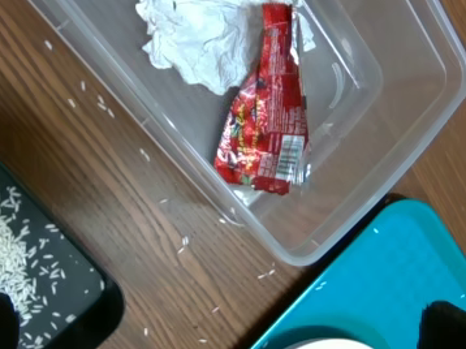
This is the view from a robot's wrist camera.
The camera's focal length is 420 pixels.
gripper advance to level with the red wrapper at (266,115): 8.9 inches
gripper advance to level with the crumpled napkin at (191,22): 9.5 inches
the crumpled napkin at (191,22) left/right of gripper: Left
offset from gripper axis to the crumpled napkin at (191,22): Left by 0.8 inches, up by 1.3 inches
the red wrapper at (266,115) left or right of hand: Right
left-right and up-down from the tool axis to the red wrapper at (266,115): Right by 1.4 inches, down by 1.2 inches
